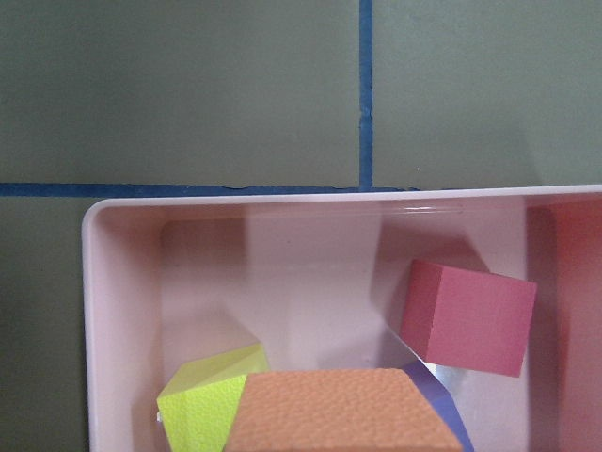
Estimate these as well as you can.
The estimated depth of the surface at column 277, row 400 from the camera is 12.4 cm.
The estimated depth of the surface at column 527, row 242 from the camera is 34.0 cm.
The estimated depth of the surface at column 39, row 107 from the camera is 32.3 cm.
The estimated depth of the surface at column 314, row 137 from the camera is 33.3 cm.
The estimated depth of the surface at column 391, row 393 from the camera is 12.6 cm.
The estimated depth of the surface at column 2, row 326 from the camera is 32.4 cm.
